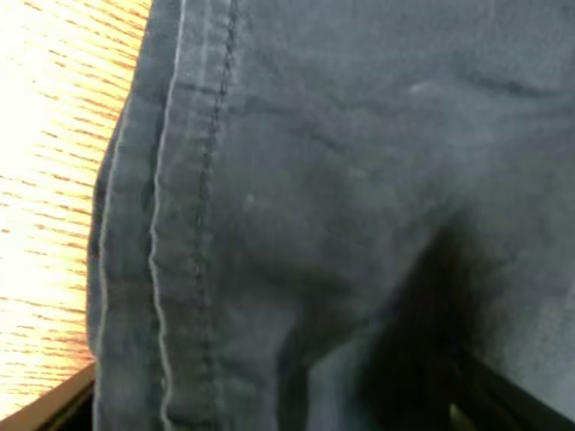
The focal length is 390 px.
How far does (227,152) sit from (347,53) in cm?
3.6

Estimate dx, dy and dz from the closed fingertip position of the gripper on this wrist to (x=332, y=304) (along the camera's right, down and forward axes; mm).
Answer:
(11, -11, 3)

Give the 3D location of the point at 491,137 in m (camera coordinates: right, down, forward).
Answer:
(0.054, -0.021, 0.101)

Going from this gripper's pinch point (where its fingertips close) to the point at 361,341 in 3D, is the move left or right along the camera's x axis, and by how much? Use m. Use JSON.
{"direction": "right", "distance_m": 0.019}

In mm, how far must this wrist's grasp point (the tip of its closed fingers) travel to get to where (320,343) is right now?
9

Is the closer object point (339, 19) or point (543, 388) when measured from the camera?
point (339, 19)

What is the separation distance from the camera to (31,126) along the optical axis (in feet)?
0.28

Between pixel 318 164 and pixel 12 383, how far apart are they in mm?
90

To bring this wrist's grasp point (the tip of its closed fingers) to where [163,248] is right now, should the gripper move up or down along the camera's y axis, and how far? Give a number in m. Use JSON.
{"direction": "up", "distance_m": 0.027}

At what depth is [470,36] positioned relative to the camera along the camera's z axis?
0.10 meters

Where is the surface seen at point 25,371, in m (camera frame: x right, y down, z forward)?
(-0.063, 0.038, 0.094)

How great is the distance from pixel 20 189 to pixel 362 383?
9.5cm

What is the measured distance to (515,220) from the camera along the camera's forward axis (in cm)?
10.5

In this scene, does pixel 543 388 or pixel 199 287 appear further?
pixel 543 388

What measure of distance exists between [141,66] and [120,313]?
0.176 ft

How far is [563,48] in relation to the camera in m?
0.10

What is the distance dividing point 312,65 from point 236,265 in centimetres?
4.9

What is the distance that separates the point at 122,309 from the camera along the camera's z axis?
8.4 cm

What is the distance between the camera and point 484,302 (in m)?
0.11

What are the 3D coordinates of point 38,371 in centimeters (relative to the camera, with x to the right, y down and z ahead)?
(-6.1, 3.8, 9.5)

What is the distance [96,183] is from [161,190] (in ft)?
0.06

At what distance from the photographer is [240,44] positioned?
84 mm

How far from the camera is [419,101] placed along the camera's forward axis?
0.313ft

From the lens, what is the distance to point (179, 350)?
87mm
